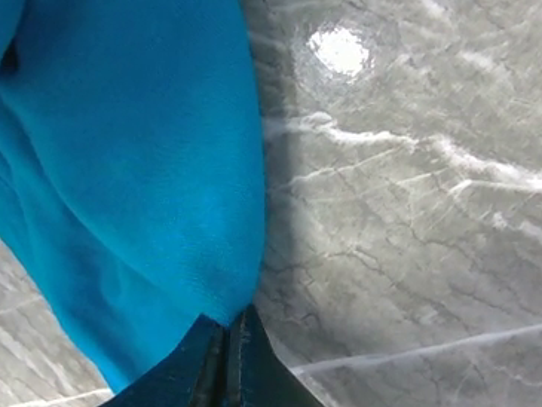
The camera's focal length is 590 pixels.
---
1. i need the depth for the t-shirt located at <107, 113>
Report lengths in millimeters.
Depth: 123 mm.
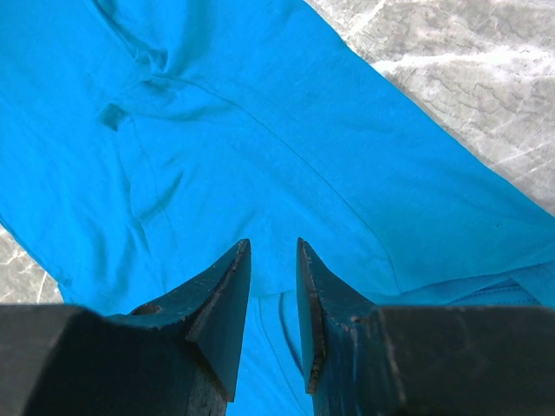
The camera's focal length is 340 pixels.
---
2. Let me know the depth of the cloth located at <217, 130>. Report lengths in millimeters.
I'd estimate 231 mm.
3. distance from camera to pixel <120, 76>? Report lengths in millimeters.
I'd say 249 mm.
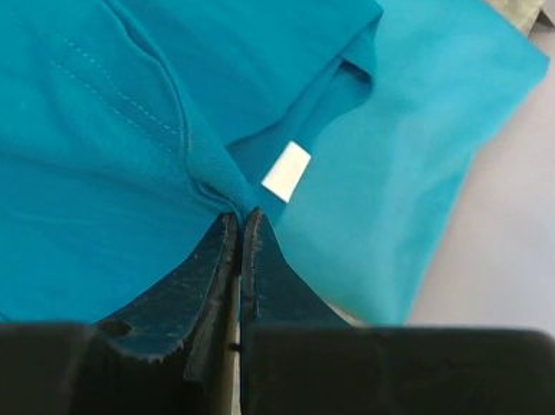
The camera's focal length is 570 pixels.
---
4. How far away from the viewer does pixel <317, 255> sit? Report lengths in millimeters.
Depth: 287 mm.
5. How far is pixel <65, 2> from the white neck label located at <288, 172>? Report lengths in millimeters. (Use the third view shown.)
roughly 117 mm
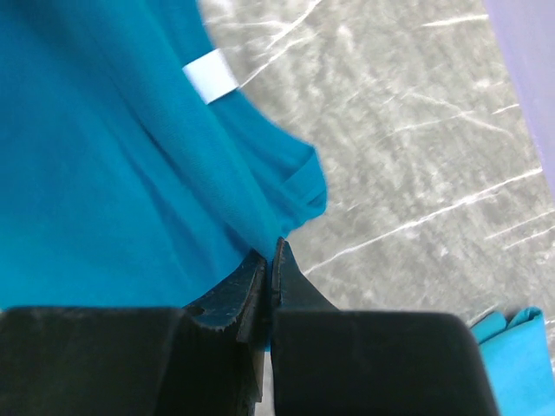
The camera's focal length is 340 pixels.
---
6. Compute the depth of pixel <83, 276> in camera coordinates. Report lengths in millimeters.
189 mm, roughly.
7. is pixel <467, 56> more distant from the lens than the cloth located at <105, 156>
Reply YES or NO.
YES
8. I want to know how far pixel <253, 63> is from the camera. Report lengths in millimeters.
Somewhere near 225 mm.
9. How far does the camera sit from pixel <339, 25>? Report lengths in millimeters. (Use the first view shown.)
Pixel <339, 25> sits about 112 mm away.
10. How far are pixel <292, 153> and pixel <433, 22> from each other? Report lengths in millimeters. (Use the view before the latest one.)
Around 130 mm, point to point.
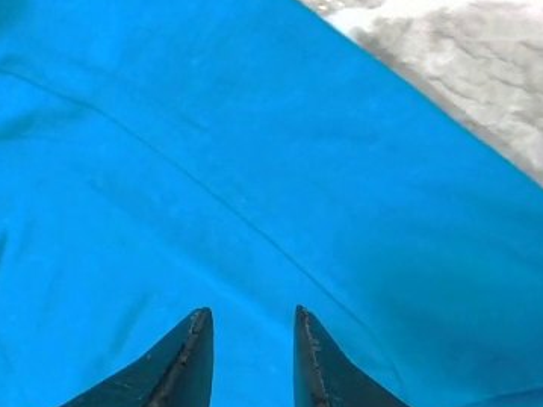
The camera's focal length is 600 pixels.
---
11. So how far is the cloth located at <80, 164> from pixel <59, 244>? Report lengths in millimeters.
About 34 mm, straight-line.
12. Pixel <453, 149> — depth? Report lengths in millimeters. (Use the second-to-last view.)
Maybe 284 mm.
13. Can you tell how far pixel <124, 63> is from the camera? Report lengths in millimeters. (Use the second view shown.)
The depth is 245 mm.
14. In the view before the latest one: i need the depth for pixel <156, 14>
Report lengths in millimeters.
It's about 201 mm away.
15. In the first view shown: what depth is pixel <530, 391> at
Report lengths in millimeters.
119 mm from the camera.
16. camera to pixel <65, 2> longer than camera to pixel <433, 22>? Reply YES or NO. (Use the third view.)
NO
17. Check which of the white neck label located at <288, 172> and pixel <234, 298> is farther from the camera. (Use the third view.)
The white neck label located at <288, 172> sits farther back.
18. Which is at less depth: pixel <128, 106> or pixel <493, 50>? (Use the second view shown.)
Pixel <493, 50>, it seems.
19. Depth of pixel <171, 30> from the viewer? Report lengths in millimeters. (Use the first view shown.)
I'd say 115 mm.
